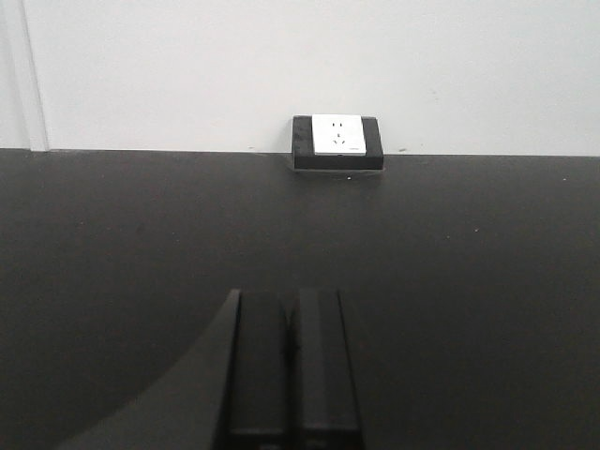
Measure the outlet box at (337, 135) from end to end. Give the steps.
Actual size ≈ 8.3 cm
Edges: (313, 135), (363, 135)
Apparent size = 363 - 313 = 50 px
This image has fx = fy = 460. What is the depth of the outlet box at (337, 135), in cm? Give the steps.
Distance = focal length * actual size / apparent size = 460 * 8.3 / 50 = 76.4 cm
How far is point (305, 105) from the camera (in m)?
0.795
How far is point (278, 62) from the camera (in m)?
0.762
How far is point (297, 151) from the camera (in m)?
0.747
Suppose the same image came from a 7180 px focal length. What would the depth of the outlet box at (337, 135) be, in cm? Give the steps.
Distance = focal length * actual size / apparent size = 7180 * 8.3 / 50 = 1191.9 cm
